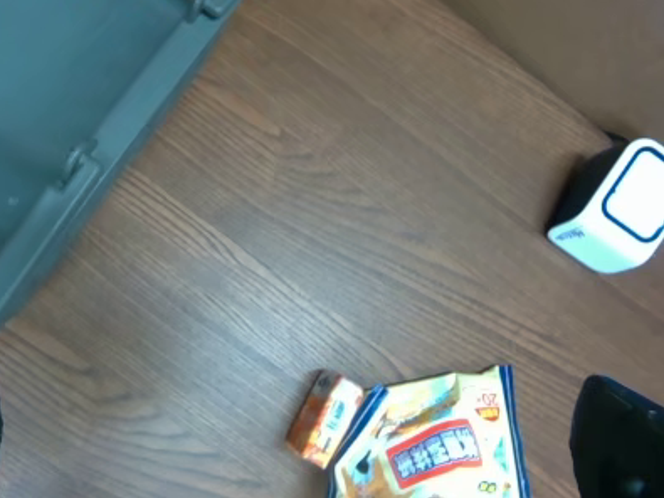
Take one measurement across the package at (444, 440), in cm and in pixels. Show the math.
Actual span ≈ 16.9 cm
Edges: (342, 440), (520, 440)
Apparent span = 520 - 342 = 178 px
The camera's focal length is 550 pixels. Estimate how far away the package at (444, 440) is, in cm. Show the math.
Depth = focal length * actual span / apparent span = 550 * 16.9 / 178 = 52.2 cm
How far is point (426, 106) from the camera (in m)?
0.60
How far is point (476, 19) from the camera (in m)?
0.64
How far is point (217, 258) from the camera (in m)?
0.52
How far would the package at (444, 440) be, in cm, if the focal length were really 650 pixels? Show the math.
Depth = focal length * actual span / apparent span = 650 * 16.9 / 178 = 61.7 cm
